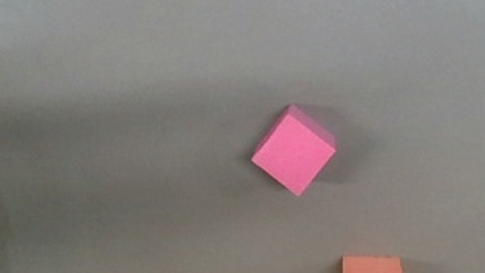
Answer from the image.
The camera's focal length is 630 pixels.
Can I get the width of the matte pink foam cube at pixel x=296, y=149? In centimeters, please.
6.3 cm, roughly.

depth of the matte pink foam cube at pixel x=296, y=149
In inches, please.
It's roughly 24.2 in from the lens.

